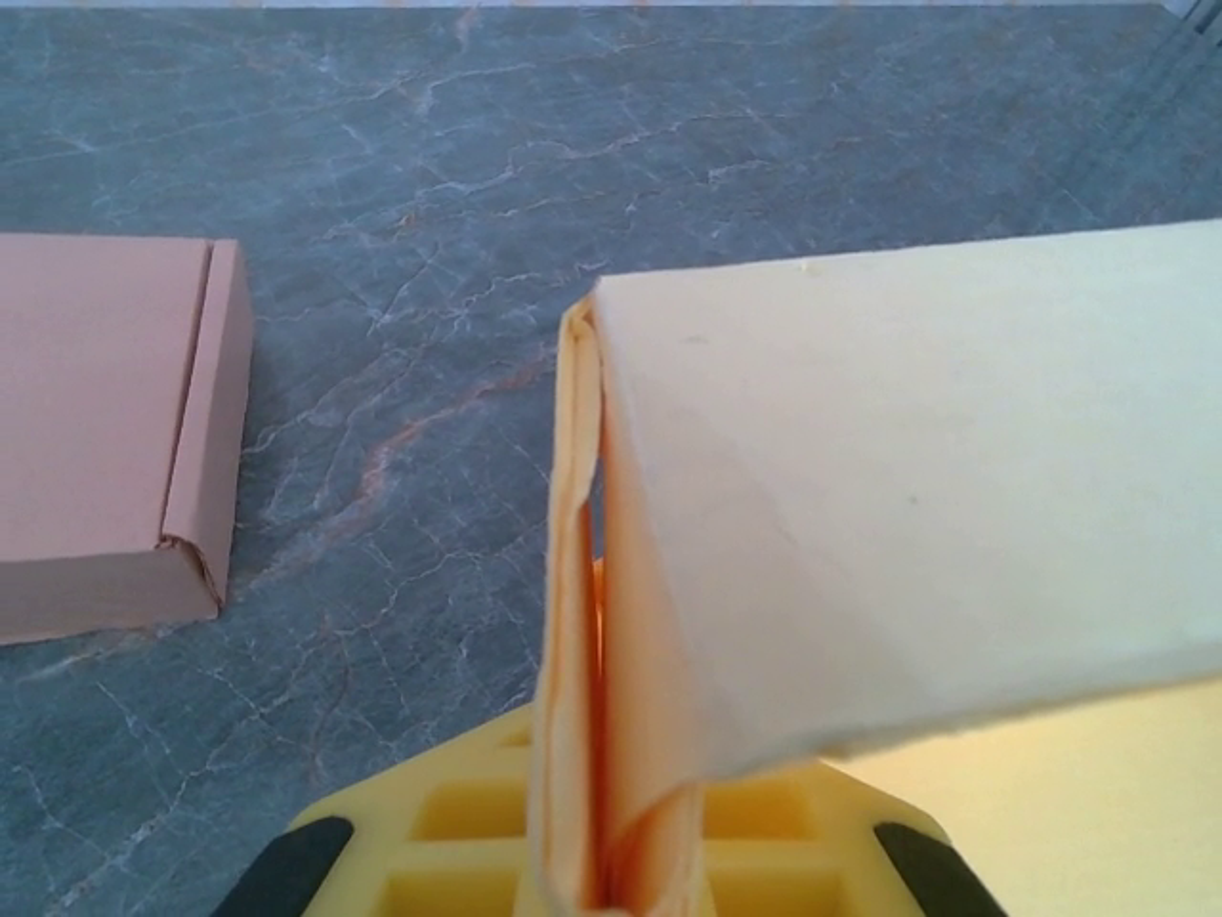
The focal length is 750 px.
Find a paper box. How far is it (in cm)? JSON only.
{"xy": [125, 333], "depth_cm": 19.7}
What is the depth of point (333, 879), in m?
0.055
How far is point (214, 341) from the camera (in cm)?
20.0
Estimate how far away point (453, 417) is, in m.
0.251
